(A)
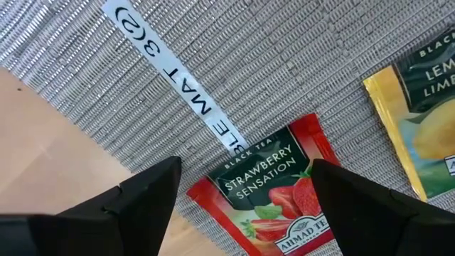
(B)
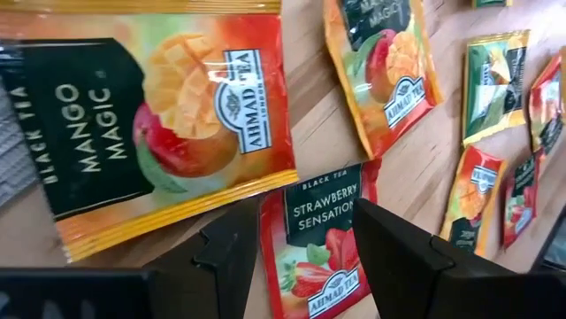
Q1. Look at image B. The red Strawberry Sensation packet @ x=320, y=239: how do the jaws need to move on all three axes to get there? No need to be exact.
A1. Right by 5 mm, then down by 19 mm, then forward by 10 mm.

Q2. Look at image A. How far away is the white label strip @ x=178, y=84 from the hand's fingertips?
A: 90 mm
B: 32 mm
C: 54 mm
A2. C: 54 mm

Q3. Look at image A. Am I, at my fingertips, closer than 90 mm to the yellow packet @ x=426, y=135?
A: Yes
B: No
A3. A: Yes

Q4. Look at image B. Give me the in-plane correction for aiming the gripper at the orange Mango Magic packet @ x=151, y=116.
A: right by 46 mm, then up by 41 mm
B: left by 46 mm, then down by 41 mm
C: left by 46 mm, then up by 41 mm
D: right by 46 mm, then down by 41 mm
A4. C: left by 46 mm, then up by 41 mm

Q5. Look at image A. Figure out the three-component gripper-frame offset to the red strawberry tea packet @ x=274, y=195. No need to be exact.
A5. Right by 10 mm, then down by 7 mm, then back by 10 mm.

